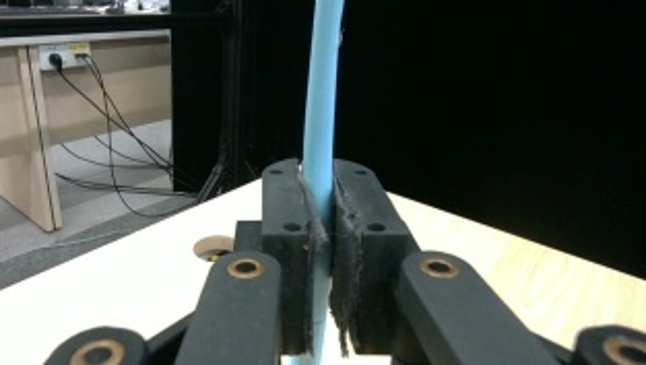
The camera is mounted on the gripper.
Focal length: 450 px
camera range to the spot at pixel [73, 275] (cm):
38.7
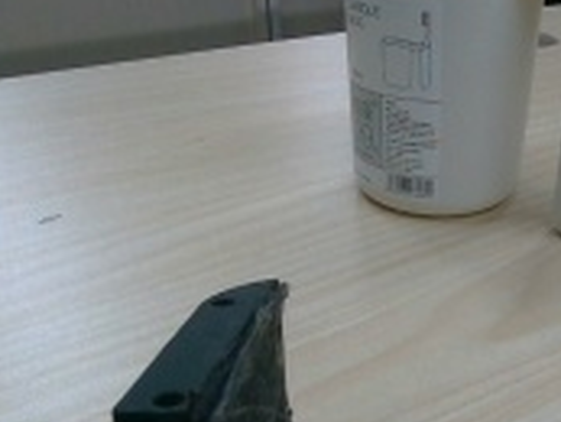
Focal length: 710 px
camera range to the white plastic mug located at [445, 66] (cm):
24.0
